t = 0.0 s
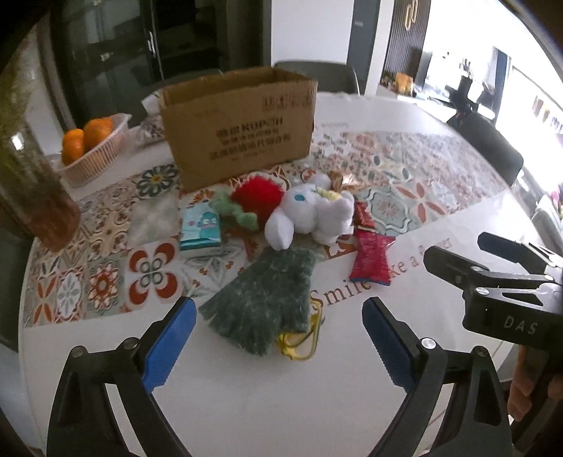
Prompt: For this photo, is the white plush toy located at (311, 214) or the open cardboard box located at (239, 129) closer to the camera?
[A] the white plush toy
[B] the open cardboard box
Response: [A]

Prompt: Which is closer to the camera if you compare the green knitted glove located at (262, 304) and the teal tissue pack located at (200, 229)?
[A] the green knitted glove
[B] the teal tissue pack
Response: [A]

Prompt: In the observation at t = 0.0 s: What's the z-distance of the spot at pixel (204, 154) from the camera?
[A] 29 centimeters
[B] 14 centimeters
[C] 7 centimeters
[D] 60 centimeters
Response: [A]

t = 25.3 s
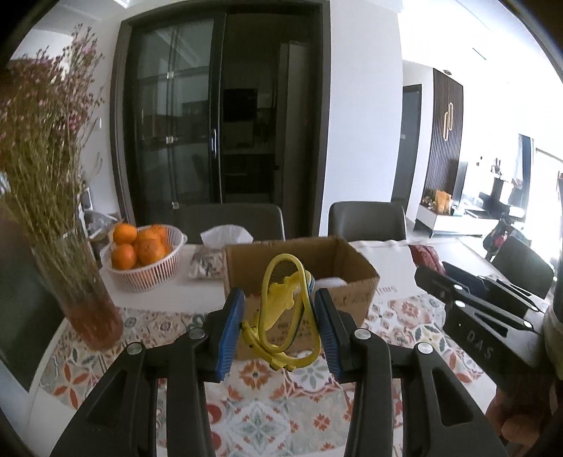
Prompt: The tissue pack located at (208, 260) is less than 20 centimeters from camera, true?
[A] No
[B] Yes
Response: [A]

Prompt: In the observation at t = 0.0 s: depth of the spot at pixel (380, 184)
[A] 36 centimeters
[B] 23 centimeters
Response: [A]

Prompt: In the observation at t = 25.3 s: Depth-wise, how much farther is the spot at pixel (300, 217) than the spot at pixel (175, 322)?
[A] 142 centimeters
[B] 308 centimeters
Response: [A]

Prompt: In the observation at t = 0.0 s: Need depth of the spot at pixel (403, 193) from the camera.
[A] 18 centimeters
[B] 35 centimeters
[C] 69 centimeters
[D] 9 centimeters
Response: [B]

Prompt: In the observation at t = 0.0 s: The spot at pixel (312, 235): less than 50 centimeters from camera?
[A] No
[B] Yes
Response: [B]

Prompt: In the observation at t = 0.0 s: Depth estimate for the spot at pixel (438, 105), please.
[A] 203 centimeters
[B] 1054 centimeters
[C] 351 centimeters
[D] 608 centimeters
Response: [A]

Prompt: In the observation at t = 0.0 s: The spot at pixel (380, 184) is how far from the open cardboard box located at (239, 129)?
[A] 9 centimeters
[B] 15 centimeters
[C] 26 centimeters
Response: [C]

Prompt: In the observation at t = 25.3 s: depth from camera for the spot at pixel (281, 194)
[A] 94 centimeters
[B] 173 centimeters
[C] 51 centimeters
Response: [B]

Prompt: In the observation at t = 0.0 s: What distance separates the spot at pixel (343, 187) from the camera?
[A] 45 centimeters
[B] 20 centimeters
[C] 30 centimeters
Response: [C]

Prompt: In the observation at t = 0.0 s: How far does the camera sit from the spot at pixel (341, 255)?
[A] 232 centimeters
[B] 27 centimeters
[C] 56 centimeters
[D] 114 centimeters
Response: [B]

